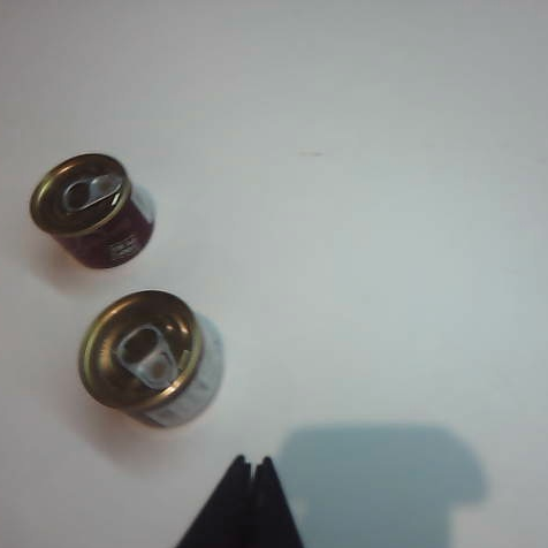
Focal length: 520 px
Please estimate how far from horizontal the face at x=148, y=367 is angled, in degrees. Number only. 4
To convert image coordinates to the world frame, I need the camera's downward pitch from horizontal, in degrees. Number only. 58
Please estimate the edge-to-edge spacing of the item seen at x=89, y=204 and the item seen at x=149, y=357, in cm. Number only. 5
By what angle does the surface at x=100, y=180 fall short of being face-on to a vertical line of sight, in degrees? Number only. 0
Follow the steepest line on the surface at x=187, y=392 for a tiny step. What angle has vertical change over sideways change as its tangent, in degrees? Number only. 90
